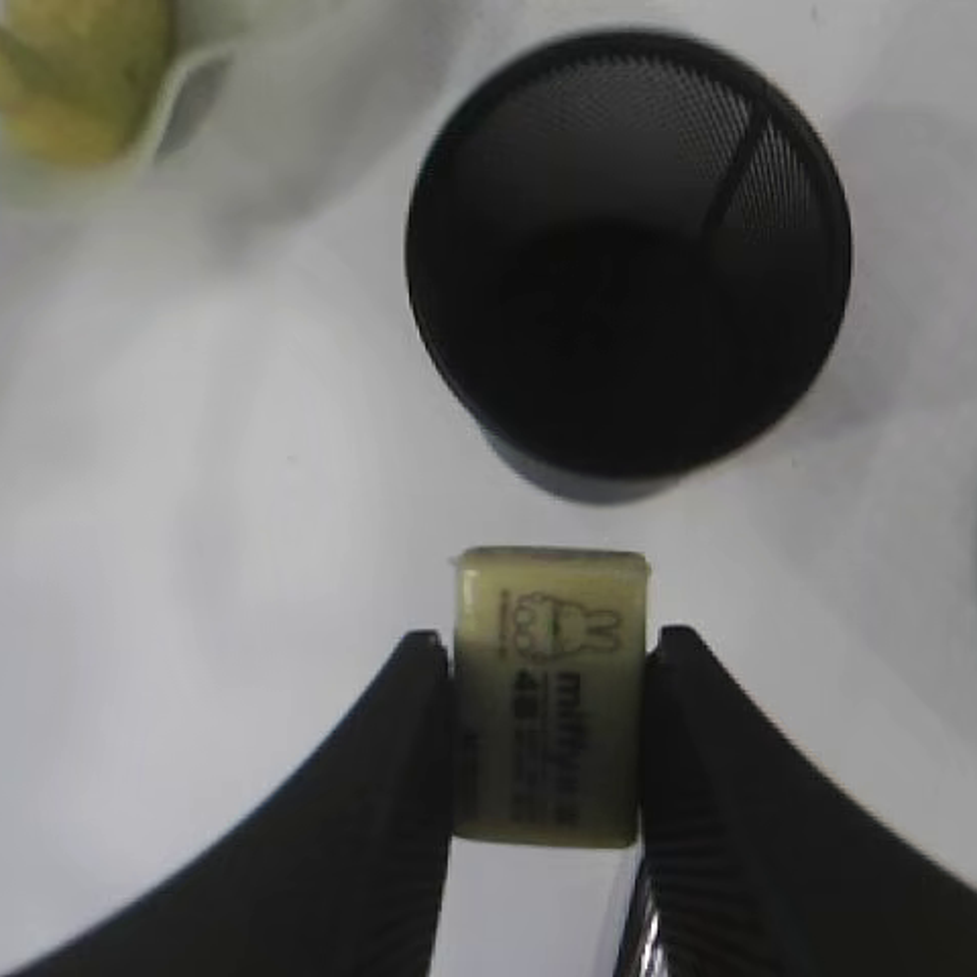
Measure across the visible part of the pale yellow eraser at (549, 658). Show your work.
Physical size ≈ 3.3 cm
Edges: (543, 845), (553, 548)
Size in pixels = √((553 - 543)² + (845 - 548)²) = 297 px
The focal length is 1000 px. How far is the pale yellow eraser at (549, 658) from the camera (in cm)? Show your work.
Depth = focal length × physical size / size in pixels = 1000 × 3.3 / 297 = 11.1 cm
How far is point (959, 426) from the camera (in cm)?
28.1
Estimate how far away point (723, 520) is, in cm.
28.0
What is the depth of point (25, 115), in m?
0.221
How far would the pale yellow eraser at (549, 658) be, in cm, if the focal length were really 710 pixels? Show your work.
Depth = focal length × physical size / size in pixels = 710 × 3.3 / 297 = 7.9 cm
